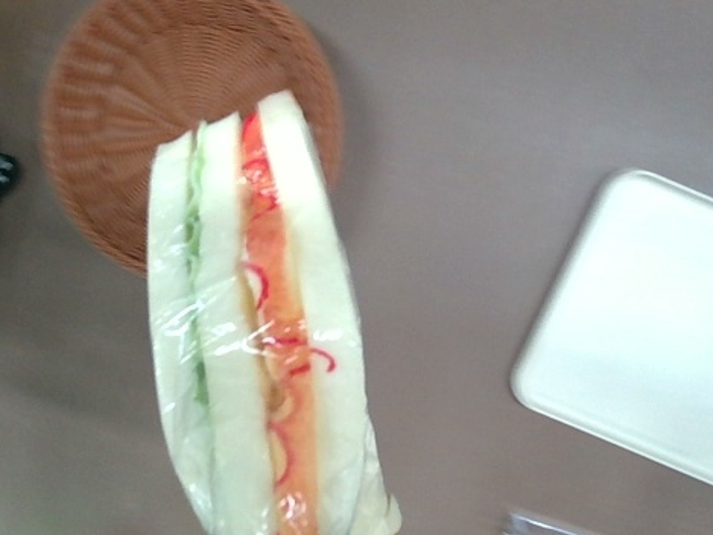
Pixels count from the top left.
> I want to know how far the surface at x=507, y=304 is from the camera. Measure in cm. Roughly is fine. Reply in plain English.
The z-distance from the camera to the surface at x=507, y=304 is 61 centimeters.
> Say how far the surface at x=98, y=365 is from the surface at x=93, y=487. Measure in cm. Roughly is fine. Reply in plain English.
The surface at x=98, y=365 and the surface at x=93, y=487 are 15 centimeters apart.
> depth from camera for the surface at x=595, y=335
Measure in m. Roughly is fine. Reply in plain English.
From the lens, the surface at x=595, y=335 is about 0.60 meters away.
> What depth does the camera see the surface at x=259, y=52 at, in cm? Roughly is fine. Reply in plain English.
The z-distance from the camera to the surface at x=259, y=52 is 58 centimeters.
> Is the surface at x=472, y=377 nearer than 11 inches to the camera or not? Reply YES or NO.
NO
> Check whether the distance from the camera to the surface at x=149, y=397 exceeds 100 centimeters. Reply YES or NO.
NO
